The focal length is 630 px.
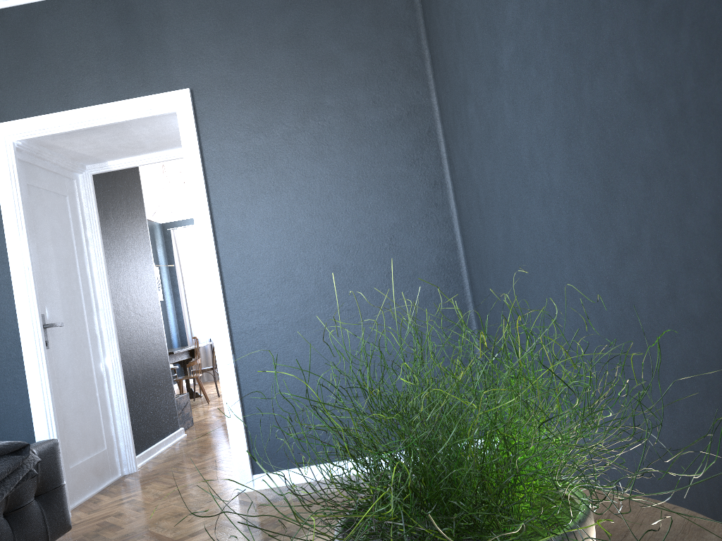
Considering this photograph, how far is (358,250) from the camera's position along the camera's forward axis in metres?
3.48

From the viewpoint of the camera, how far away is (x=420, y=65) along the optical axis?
350 centimetres

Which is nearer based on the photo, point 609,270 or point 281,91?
point 609,270

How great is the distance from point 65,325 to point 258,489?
1693 mm

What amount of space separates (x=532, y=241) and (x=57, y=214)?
342cm

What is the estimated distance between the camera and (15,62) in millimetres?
3599

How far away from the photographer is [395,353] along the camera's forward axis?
3.46m

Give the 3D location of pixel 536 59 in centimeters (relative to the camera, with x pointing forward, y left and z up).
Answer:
(153, -43, 54)

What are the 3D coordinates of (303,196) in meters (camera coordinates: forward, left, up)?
(3.50, 0.32, 0.47)

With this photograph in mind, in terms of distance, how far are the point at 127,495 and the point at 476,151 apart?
2934mm

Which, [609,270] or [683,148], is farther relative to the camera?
[609,270]

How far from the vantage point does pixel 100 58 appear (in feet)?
11.7

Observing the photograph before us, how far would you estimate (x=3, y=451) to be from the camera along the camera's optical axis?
2291 millimetres

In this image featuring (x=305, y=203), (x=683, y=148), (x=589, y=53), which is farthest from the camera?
(x=305, y=203)

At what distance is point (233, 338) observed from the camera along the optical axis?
350 centimetres

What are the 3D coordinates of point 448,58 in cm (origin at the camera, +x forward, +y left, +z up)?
(288, -40, 102)

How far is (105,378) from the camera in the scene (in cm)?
439

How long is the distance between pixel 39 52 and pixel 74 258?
135 cm

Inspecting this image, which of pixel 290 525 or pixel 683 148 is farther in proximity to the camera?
pixel 290 525

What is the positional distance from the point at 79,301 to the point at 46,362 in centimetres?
78

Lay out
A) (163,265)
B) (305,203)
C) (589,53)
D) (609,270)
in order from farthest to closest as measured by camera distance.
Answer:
(163,265) > (305,203) > (609,270) > (589,53)

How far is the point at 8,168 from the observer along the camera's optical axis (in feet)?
11.7

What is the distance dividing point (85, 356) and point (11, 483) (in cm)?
206
